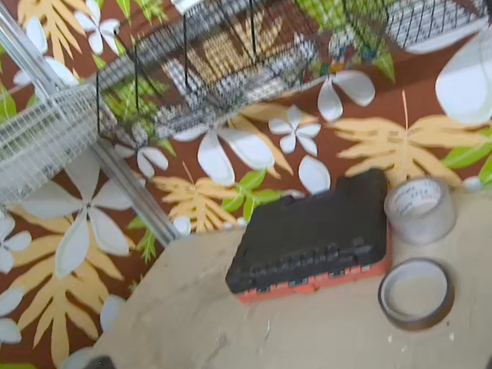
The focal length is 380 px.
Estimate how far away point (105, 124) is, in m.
0.745
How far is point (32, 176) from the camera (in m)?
0.630
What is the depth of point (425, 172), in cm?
62.9
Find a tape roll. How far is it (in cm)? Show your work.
Pixel: (420, 211)
Endpoints: (389, 221), (452, 200)
Apparent span = √((452 − 389)² + (221 − 200)²) = 66 px
Actual span ≈ 9.0 cm
Distance = focal length × actual span ÷ apparent span = 380 × 9.0 ÷ 66 = 51.8 cm
